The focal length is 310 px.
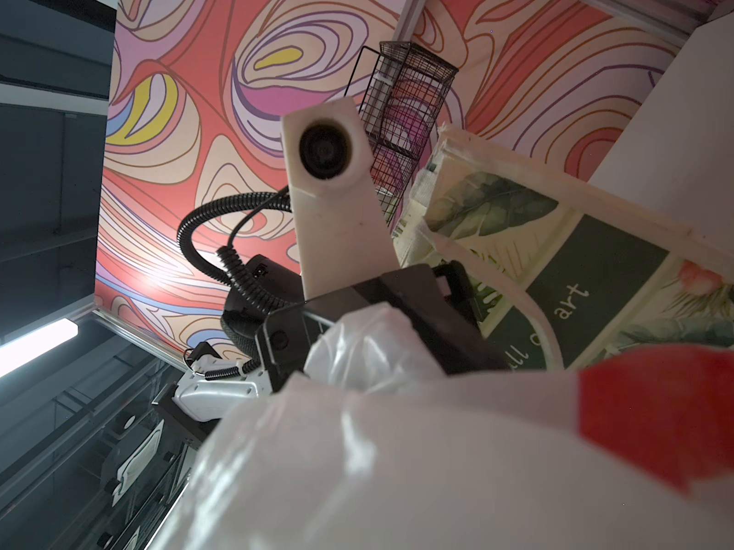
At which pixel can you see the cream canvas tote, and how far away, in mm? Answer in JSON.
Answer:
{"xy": [576, 248], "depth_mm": 245}

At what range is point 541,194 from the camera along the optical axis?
24.0 centimetres

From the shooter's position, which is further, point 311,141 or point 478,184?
point 478,184

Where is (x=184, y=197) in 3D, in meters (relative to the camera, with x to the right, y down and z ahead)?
(-0.435, -0.172, 0.683)

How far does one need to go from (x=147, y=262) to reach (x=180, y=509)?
0.883 meters

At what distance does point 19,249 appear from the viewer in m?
2.019

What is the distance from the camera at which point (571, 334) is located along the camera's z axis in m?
0.266

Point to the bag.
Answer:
(432,452)

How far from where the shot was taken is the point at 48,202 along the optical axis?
2160mm

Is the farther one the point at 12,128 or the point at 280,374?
the point at 12,128

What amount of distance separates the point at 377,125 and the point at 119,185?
64.0 centimetres

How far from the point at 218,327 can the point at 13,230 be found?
2.562m

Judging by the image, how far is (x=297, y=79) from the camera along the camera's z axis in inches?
23.08

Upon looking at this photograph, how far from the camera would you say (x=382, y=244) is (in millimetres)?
140

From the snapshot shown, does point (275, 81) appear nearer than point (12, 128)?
Yes

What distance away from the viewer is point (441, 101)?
536 mm

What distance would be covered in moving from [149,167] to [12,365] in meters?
0.514

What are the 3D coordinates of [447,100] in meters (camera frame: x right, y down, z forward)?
(0.140, -0.296, 0.576)

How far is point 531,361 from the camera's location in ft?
0.940
